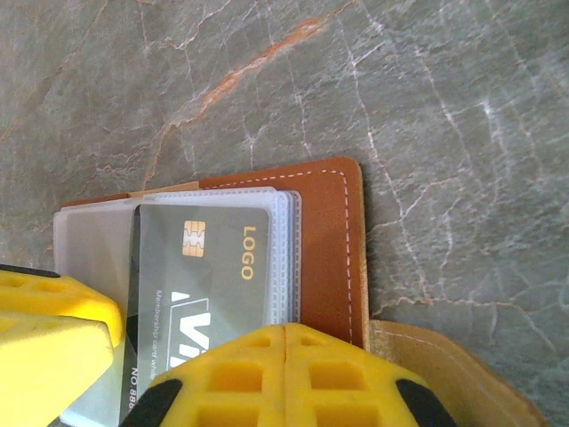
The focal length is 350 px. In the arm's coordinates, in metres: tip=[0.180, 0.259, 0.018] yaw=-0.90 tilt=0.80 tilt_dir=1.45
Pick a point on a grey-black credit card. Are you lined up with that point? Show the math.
Grey-black credit card: at (209, 267)
Spot straight below the gripper: (303, 335)
Offset right in the picture ≈ -0.026 m
Offset up in the picture ≈ 0.019 m
Picture right, in the arm's axes = (cos(yaw), sin(yaw)) = (cos(-0.90), sin(-0.90)) = (0.622, -0.783)
Picture up, in the arm's axes = (-sin(yaw), cos(yaw)) = (0.783, 0.622)
Move = offset right * picture right + offset up * picture up = -0.026 * (0.622, -0.783) + 0.019 * (0.783, 0.622) = (-0.001, 0.032) m
New position = tip + move = (0.180, 0.259) + (-0.001, 0.032) = (0.179, 0.291) m
Length of the move = sqrt((-0.001)^2 + 0.032^2) = 0.032 m
Lined up (within 0.02 m)? 0.032 >= 0.02, so no
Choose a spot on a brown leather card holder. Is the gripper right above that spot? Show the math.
Brown leather card holder: at (331, 240)
Spot straight below the gripper: (303, 335)
Offset right in the picture ≈ 0.013 m
Offset up in the picture ≈ 0.027 m
Picture right, in the arm's axes = (cos(yaw), sin(yaw)) = (cos(-0.90), sin(-0.90)) = (0.622, -0.783)
Picture up, in the arm's axes = (-sin(yaw), cos(yaw)) = (0.783, 0.622)
Move = offset right * picture right + offset up * picture up = 0.013 * (0.622, -0.783) + 0.027 * (0.783, 0.622) = (0.029, 0.007) m
New position = tip + move = (0.180, 0.259) + (0.029, 0.007) = (0.209, 0.266) m
Length of the move = sqrt(0.029^2 + 0.007^2) = 0.030 m
Lined up (within 0.02 m)? 0.030 >= 0.02, so no
